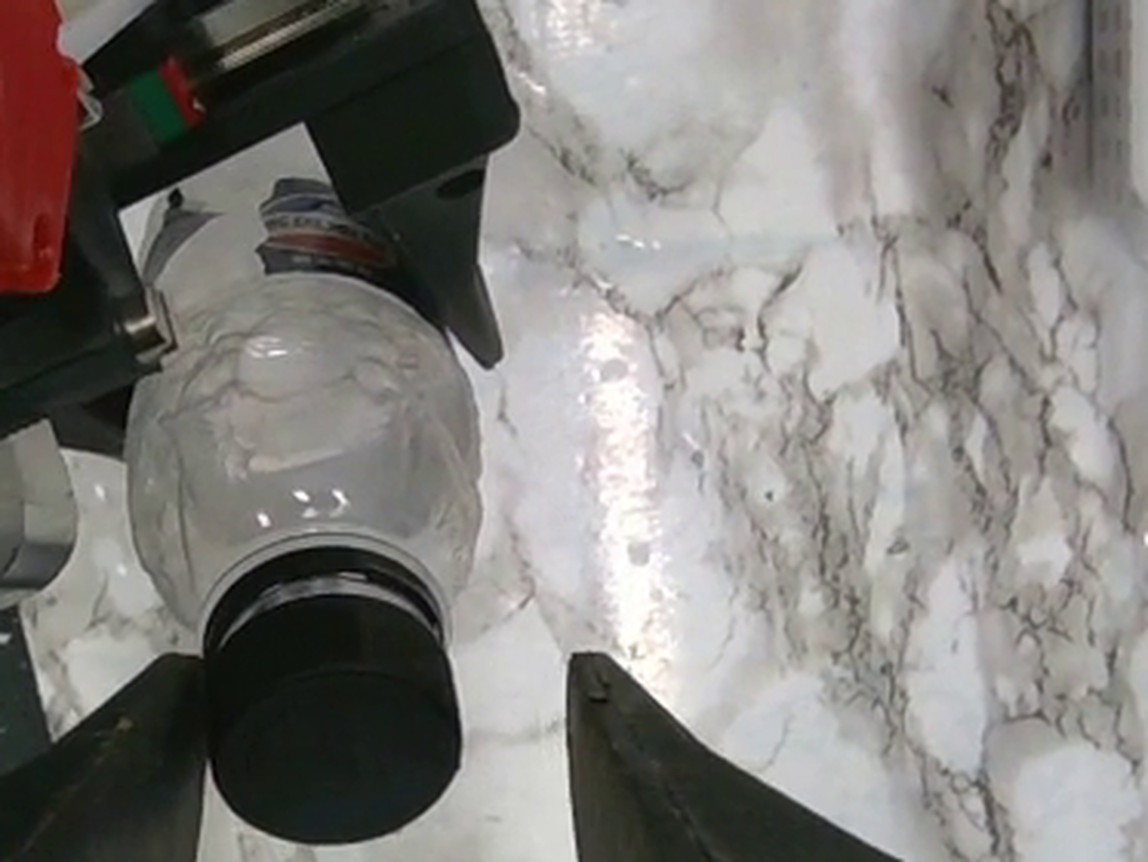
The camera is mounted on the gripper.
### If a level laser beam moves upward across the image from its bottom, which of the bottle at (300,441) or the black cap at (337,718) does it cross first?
The black cap

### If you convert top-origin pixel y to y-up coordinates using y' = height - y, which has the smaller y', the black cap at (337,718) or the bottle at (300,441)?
The black cap

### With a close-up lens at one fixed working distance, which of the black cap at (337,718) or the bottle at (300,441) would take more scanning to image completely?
The bottle

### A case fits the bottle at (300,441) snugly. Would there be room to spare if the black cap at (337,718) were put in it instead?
Yes

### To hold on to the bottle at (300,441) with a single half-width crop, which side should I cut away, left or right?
Right

